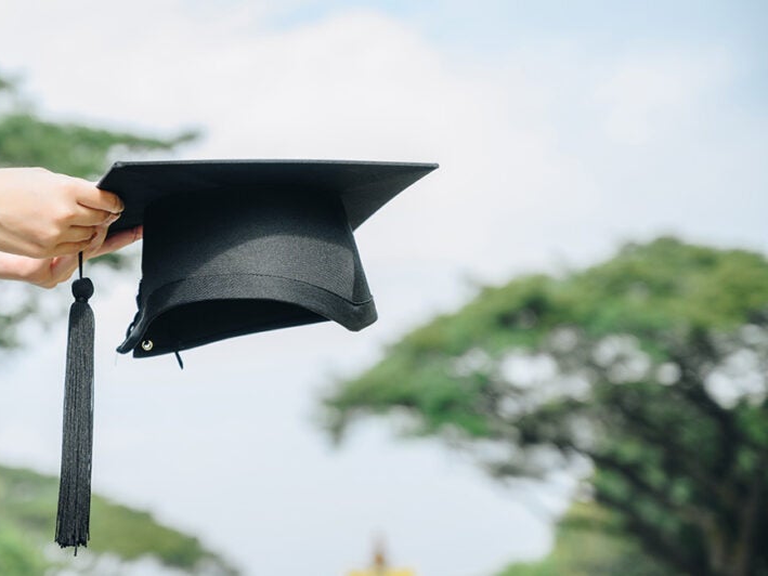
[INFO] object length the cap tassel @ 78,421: 0.21 m
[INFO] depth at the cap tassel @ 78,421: 1.26 m
